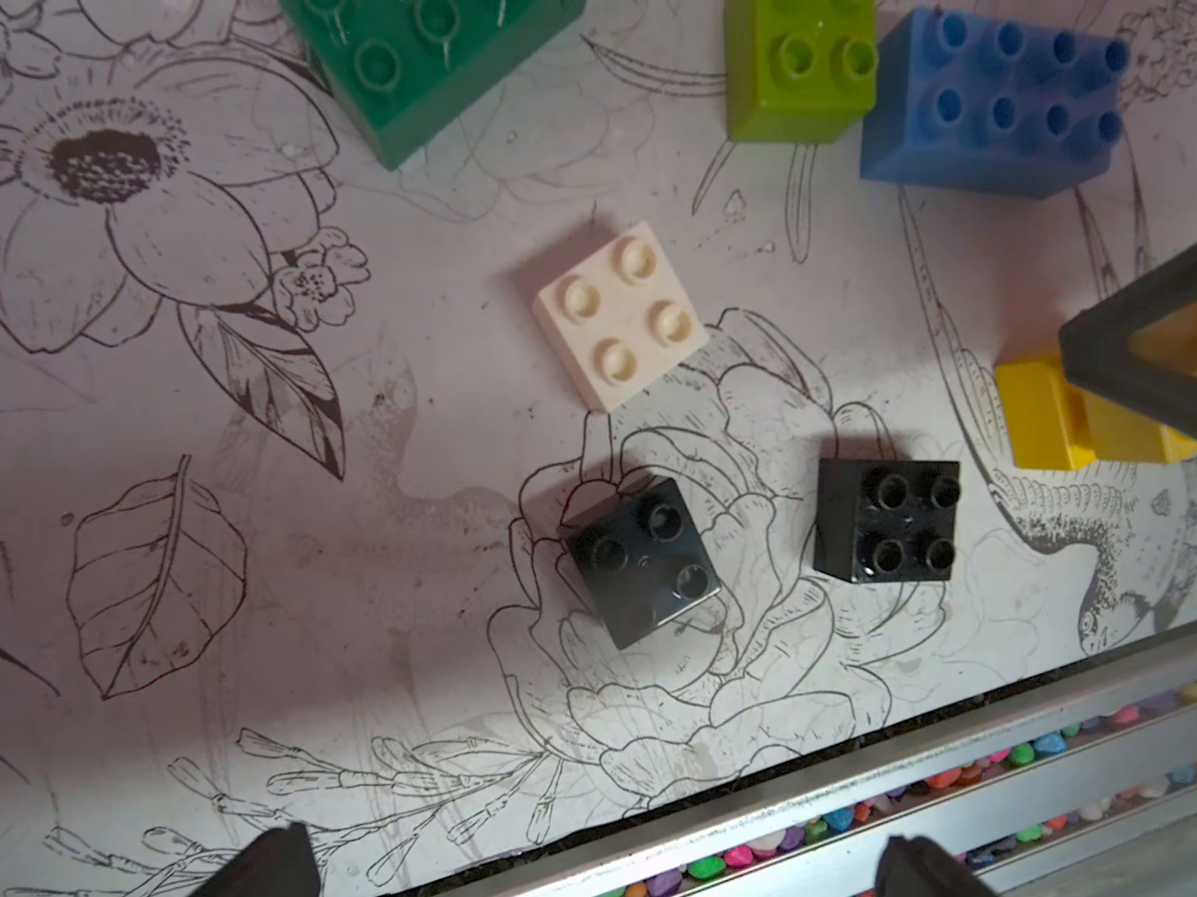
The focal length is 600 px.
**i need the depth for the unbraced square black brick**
Somewhere near 16.5 cm.

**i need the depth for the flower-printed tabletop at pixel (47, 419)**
Somewhere near 14.3 cm.

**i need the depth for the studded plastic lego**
Somewhere near 15.2 cm.

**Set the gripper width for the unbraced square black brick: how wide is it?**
It measures about 3.7 cm.

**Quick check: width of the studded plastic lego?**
About 3.2 cm across.

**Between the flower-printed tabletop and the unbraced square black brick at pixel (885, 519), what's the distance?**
Close to 21.1 cm.

